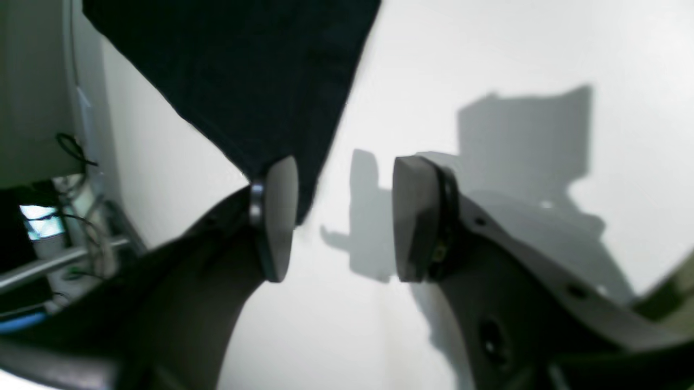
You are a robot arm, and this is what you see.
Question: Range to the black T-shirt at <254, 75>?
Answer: 200 mm, roughly.

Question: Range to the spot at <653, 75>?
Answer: 88 mm, roughly.

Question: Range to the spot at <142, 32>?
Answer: 296 mm, roughly.

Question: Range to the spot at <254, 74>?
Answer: 200 mm, roughly.

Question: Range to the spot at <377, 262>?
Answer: 174 mm, roughly.

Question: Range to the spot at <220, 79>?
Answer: 226 mm, roughly.

